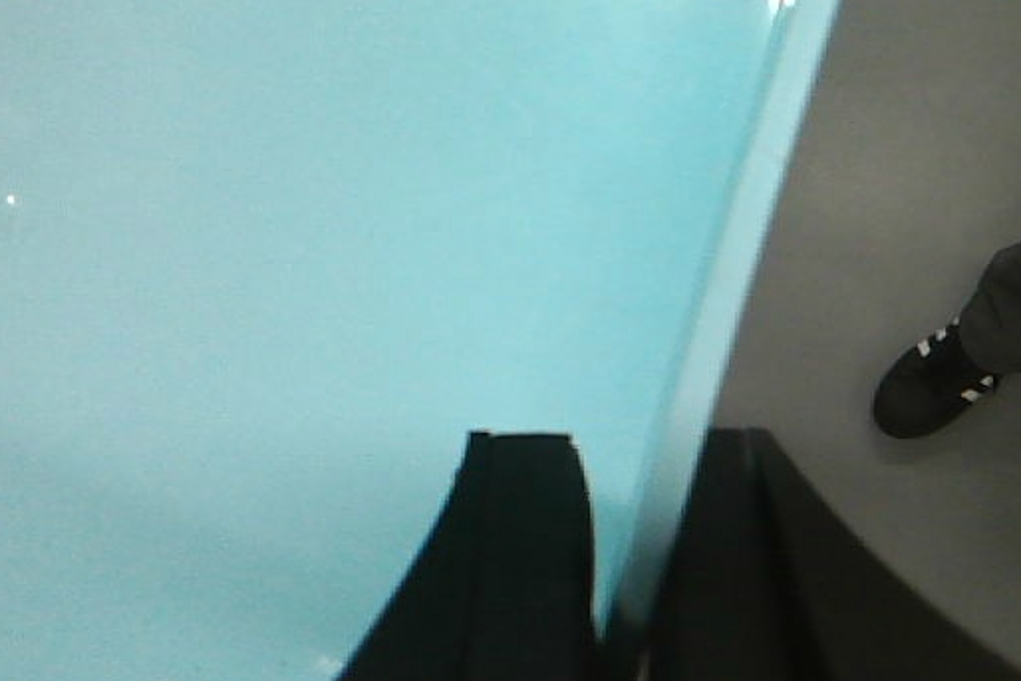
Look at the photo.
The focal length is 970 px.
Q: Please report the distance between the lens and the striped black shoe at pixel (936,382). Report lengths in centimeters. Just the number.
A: 123.0
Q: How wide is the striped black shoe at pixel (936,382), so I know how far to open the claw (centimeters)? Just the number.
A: 13.9
